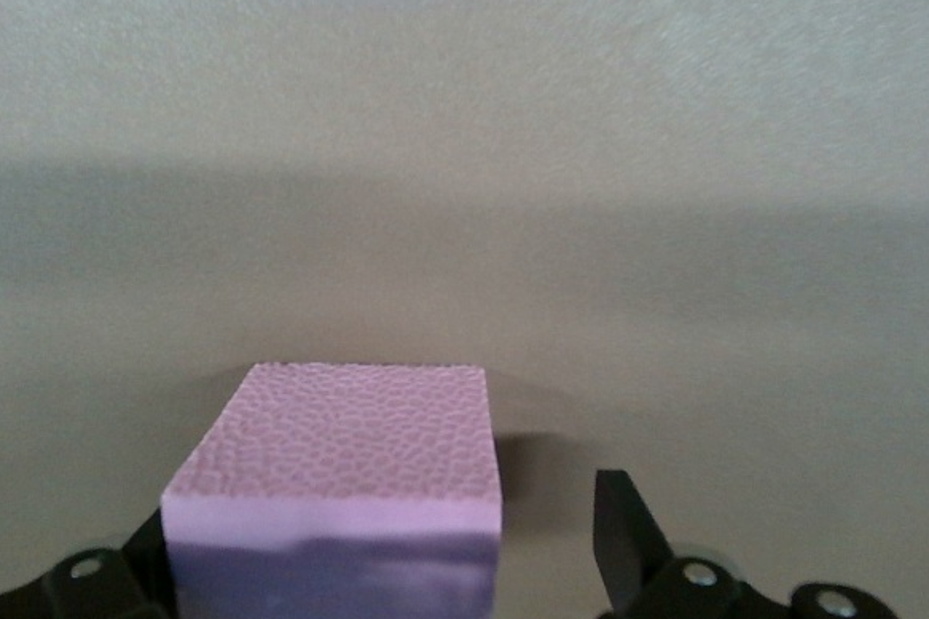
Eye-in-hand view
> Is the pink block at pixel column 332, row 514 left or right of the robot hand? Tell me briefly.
Going by the photo, left.
